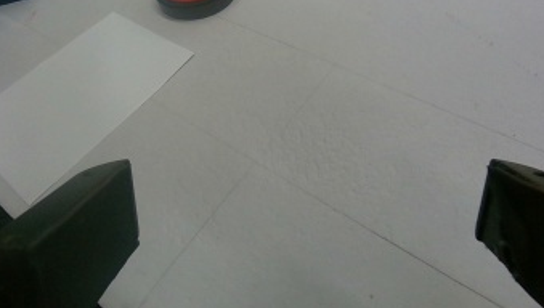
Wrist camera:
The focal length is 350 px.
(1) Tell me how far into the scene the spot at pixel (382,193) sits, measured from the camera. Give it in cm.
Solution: ~19.0 cm.
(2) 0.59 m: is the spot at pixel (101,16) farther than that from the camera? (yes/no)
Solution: No.
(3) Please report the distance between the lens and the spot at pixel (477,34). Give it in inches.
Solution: ~9.6 in.
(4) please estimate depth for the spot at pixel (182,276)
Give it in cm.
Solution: ~17.8 cm.
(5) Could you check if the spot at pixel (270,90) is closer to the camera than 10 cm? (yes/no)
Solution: No.
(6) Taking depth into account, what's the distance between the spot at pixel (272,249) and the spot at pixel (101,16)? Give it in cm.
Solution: ~25.0 cm.
